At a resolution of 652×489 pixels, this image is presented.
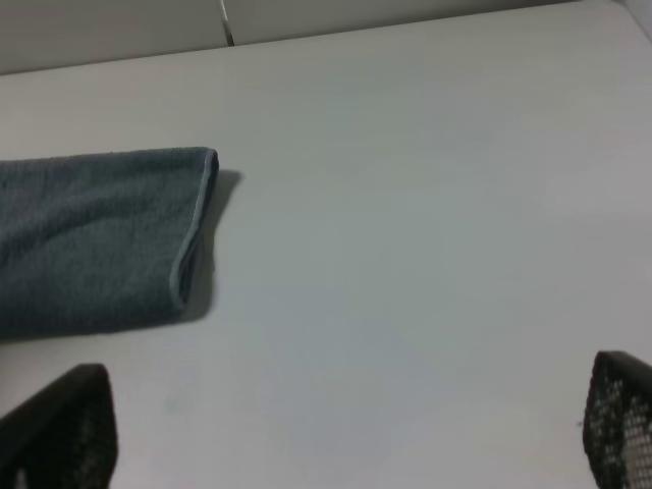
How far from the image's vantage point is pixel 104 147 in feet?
1.850

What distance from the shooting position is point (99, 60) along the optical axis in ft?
2.116

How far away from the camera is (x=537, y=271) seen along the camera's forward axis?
45.0cm

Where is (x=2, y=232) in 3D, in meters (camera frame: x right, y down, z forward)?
(-0.254, -0.009, 0.488)

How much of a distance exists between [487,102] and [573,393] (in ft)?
0.947

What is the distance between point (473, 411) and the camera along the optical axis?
386 millimetres

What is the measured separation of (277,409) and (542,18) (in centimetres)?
49.3

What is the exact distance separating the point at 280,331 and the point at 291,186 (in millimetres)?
140

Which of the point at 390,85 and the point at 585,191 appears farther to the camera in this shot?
the point at 390,85

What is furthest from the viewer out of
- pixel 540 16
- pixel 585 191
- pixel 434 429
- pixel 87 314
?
pixel 540 16

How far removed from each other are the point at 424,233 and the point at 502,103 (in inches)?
6.81

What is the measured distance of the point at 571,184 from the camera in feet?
1.642

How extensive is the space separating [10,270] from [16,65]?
273 millimetres

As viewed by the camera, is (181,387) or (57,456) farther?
(181,387)

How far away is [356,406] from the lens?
39.3cm

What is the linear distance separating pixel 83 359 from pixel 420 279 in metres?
0.241

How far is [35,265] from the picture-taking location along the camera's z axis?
47.2 centimetres

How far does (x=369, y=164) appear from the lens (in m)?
0.531

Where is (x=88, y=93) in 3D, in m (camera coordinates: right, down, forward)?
(-0.237, -0.149, 0.616)

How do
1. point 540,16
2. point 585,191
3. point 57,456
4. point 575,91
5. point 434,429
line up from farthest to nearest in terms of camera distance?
point 540,16 → point 575,91 → point 585,191 → point 434,429 → point 57,456

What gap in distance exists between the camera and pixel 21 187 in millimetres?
532

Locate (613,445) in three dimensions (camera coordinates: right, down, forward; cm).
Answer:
(4.5, 3.2, 9.9)
